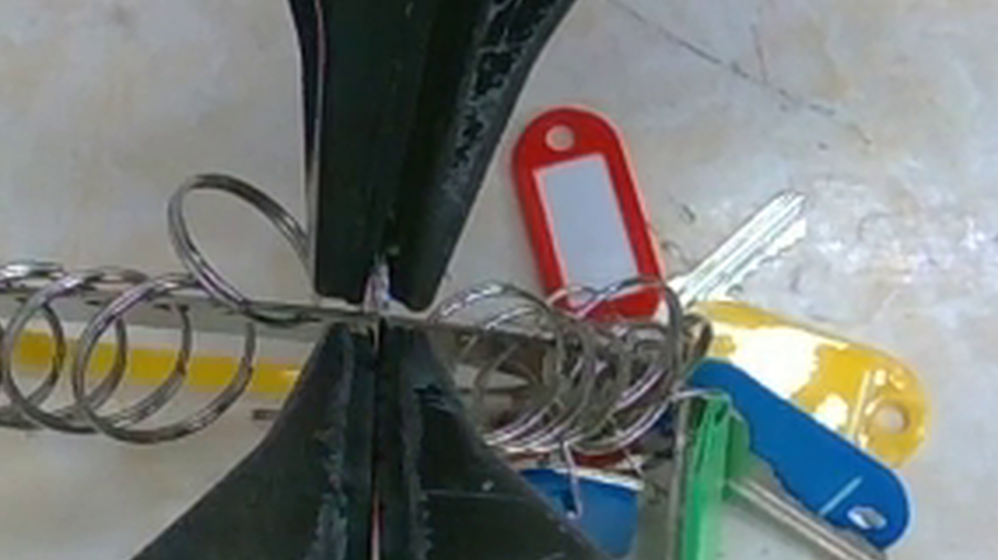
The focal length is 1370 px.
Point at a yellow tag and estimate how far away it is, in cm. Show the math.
Position in the image: (859, 390)
Endpoints: (721, 302), (921, 431)
Size in the image = √((921 − 721)² + (431 − 302)²) = 238 px
Real size ≈ 4.2 cm
Depth = focal length × real size / size in the image = 1370 × 4.2 / 238 = 24.2 cm
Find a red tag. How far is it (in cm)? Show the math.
Position in the image: (586, 232)
Endpoints: (531, 235), (638, 201)
Size in the image = √((638 − 531)² + (235 − 201)²) = 112 px
Real size ≈ 2.2 cm
Depth = focal length × real size / size in the image = 1370 × 2.2 / 112 = 26.9 cm
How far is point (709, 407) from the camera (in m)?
0.23
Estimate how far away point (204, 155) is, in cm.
28.7
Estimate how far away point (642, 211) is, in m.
0.27
